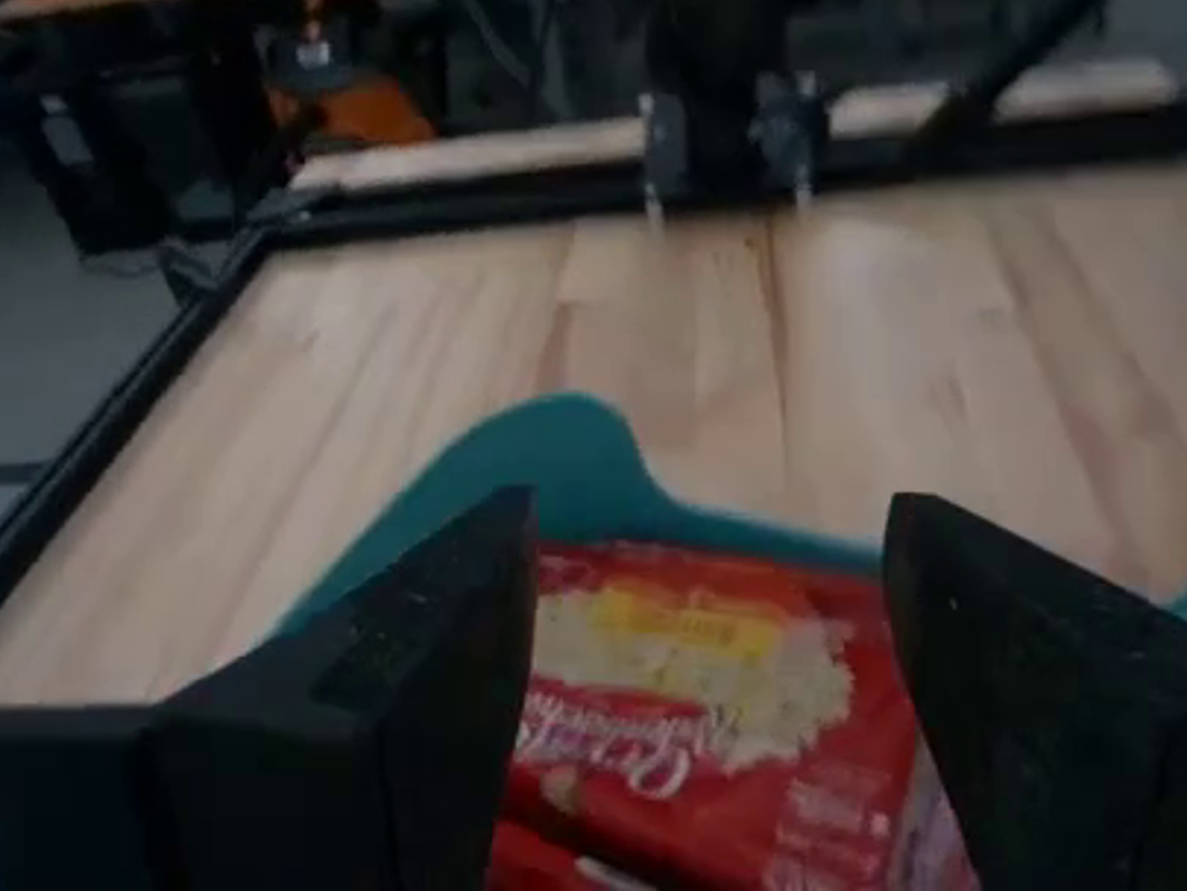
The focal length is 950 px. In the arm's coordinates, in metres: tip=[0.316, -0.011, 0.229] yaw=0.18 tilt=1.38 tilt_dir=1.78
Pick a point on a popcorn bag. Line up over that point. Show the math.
Popcorn bag: pixel (722, 769)
Where the gripper would land: below the picture
Gap right in the picture ≈ -0.008 m
Gap up in the picture ≈ 0.061 m
Picture right, in the arm's axes = (cos(yaw), sin(yaw)) = (cos(0.18), sin(0.18)) = (0.984, 0.179)
Picture up, in the arm's axes = (-sin(yaw), cos(yaw)) = (-0.179, 0.984)
Move = gap right × picture right + gap up × picture up = -0.008 × (0.984, 0.179) + 0.061 × (-0.179, 0.984) = (-0.019, 0.059) m
New position = tip + move = (0.316, -0.011) + (-0.019, 0.059) = (0.297, 0.048) m
Distance to move = √((-0.019)² + 0.059²) = 0.062 m
Lined up already (within 0.02 m)? 0.062 ≥ 0.02, so no
